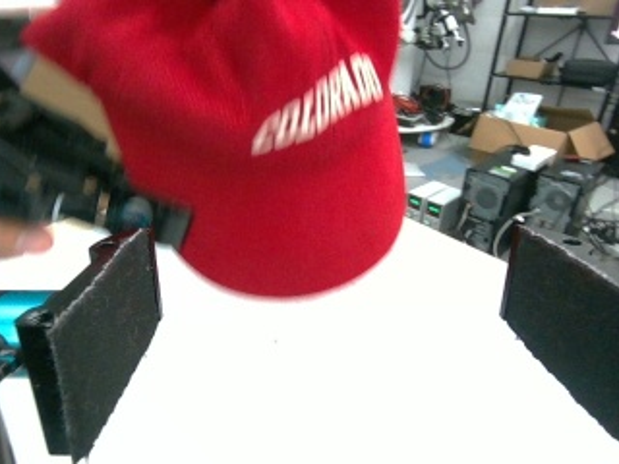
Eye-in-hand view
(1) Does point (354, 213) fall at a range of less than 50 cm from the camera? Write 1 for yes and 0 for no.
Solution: 1
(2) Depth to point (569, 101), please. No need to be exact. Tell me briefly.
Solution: About 287 cm from the camera.
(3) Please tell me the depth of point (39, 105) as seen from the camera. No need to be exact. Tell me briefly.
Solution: That's 20 cm.
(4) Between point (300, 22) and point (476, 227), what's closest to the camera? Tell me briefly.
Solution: Closer: point (300, 22)
